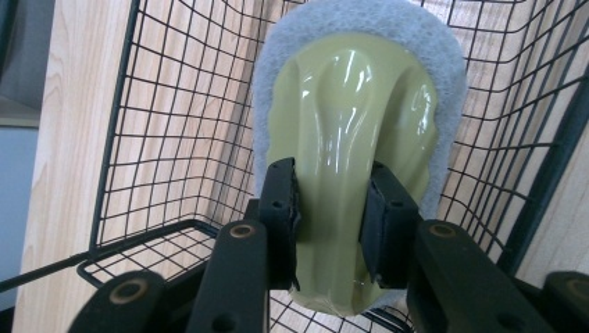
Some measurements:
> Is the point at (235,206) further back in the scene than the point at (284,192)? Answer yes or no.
yes
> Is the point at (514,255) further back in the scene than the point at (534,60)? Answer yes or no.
no
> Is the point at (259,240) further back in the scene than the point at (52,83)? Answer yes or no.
no
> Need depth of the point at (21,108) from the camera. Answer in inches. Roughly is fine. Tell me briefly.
I'd estimate 47 inches.
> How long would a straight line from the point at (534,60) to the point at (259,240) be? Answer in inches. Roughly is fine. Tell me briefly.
Straight line: 6 inches.
